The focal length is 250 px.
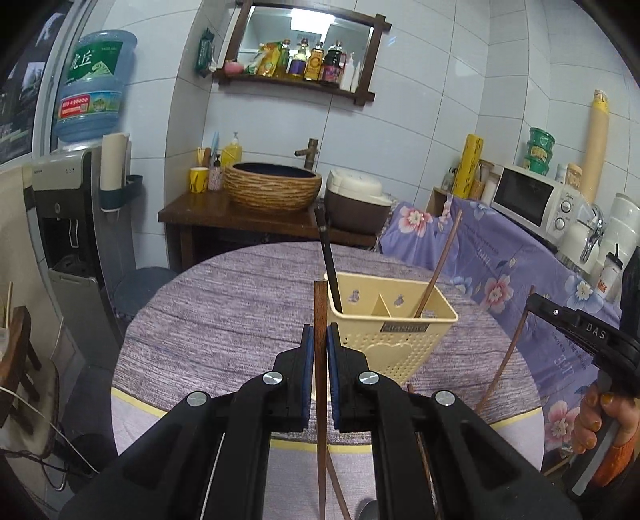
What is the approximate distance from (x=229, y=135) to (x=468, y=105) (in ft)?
4.39

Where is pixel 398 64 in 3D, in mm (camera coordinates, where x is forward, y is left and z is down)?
(879, -398, -1040)

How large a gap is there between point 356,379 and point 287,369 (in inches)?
1.00

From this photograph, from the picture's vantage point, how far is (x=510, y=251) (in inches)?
28.50

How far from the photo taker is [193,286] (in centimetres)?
41.0

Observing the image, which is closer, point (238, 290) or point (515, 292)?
point (238, 290)

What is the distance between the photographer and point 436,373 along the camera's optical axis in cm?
34.5

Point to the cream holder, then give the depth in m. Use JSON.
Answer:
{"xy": [394, 327], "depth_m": 0.215}

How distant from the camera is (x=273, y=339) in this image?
0.35 metres

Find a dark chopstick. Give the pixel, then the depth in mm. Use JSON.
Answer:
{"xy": [329, 263], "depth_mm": 241}

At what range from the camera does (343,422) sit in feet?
0.21

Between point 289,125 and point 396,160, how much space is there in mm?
574

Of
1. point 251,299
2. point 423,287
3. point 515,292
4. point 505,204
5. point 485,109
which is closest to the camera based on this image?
point 423,287

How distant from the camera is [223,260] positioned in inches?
20.11

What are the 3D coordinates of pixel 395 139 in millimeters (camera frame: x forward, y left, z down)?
(1100, -384, -669)

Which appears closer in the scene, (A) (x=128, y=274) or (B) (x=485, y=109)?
(A) (x=128, y=274)

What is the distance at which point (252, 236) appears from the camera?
1.19 meters

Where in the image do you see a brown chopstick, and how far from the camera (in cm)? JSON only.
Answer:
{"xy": [320, 303], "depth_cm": 11.9}

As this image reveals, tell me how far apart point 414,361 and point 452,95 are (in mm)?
1441

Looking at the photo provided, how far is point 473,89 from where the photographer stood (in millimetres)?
941
